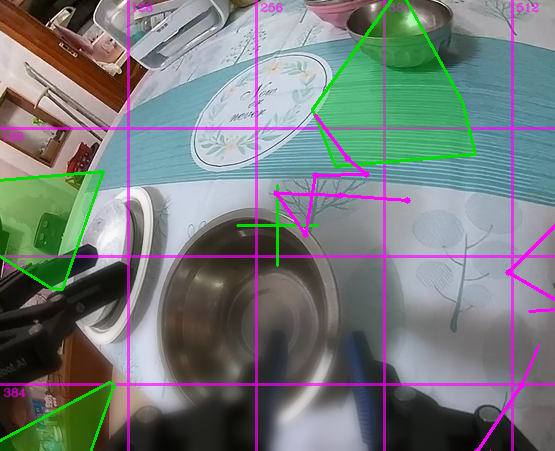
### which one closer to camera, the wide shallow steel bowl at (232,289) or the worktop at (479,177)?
The worktop.

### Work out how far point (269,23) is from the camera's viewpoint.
44.9 cm.

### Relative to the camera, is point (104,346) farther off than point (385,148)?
Yes.

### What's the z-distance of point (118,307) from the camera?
29.8 cm.

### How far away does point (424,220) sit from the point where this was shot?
18.5 cm.

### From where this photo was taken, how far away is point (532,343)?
11.4 cm.

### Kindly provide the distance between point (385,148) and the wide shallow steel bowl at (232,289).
17.4 cm.

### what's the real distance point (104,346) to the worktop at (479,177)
47.9 cm.

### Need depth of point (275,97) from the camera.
32.6 cm.

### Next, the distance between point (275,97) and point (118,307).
31.3 cm.

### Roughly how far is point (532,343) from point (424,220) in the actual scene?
11.7 cm.

